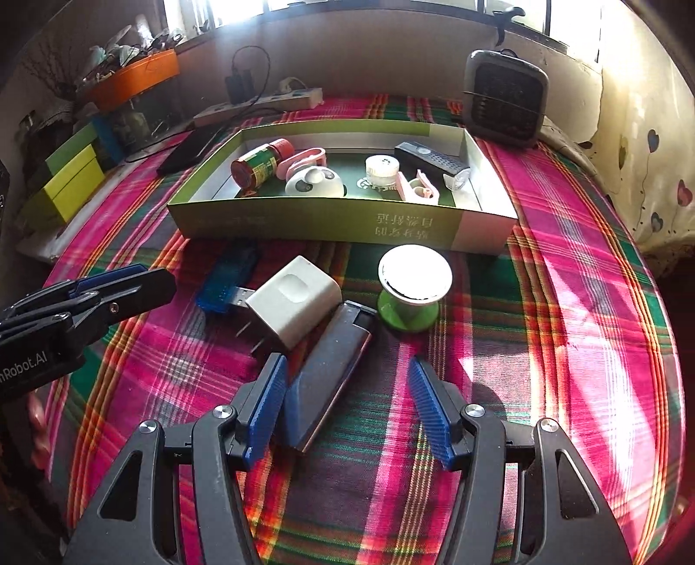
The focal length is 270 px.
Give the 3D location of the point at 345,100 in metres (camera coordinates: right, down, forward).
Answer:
(0.000, -0.340, 0.389)

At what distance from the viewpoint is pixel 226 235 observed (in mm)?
177

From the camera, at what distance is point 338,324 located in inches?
4.97

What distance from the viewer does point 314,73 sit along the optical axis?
1.302 feet

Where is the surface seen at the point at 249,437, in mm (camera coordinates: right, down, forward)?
(-29, 44, 69)

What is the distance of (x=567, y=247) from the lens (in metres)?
0.17

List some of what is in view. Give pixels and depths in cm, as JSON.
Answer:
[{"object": "green-and-white spool", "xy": [413, 287], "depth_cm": 11.3}, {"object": "dark remote", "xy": [432, 162], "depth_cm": 19.0}, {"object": "green cardboard box", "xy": [330, 222], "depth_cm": 15.8}, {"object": "dark lighter", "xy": [332, 374], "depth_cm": 11.2}, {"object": "blue USB stick", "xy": [228, 285], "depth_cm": 14.3}, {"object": "red-lidded jar", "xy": [259, 167], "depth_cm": 19.8}]

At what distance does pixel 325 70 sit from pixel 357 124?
0.32 m

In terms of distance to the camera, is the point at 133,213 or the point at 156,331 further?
the point at 133,213

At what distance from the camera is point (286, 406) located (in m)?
0.10

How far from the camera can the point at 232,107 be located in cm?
37.6

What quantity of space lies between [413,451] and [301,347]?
0.244 ft

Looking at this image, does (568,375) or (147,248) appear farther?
(147,248)

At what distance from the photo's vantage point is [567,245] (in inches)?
6.50

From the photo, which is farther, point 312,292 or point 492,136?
point 492,136

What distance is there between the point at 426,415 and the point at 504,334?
7.3cm

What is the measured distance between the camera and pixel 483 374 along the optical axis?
4.62 inches

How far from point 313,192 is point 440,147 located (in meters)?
0.15
